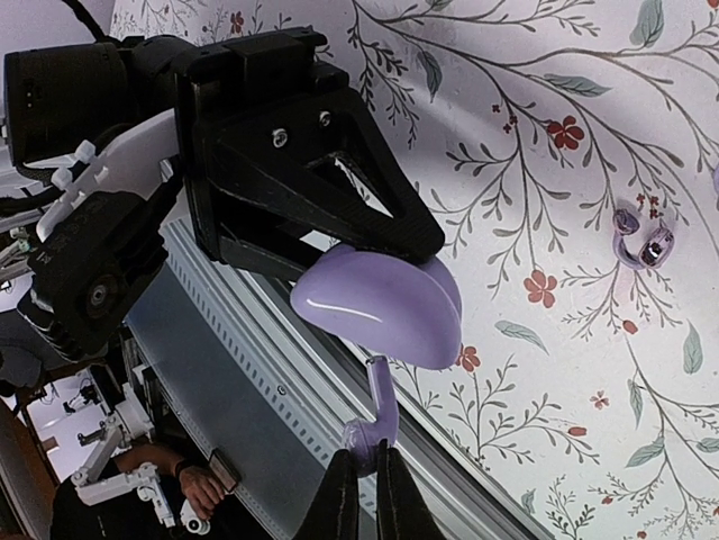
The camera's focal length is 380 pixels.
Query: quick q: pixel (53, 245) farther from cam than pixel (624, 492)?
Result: no
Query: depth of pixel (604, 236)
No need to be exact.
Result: approx. 14 cm
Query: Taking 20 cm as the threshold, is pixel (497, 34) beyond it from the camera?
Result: no
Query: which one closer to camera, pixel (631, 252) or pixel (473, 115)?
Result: pixel (631, 252)
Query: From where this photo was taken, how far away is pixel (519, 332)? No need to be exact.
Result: approx. 18 cm
